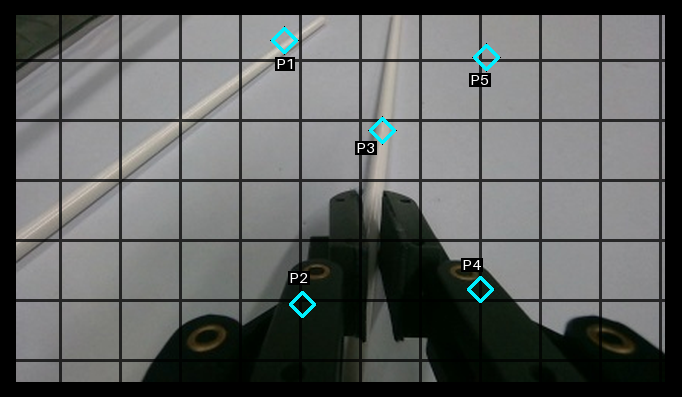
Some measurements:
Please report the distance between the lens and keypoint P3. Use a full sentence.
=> In this image, the depth of keypoint P3 is roughly 5.3 inches.
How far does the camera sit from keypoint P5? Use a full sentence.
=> The depth of keypoint P5 is 6.3 inches.
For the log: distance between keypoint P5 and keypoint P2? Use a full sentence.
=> Keypoint P5 and keypoint P2 sit about 6.0 inches from each other.
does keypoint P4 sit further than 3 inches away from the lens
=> Nope.
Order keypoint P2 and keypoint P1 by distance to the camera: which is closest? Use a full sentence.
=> Of keypoint P2 and keypoint P1, the one in front from the camera's view is keypoint P2.
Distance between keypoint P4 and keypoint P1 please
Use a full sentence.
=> Keypoint P4 and keypoint P1 are 5.6 inches apart.
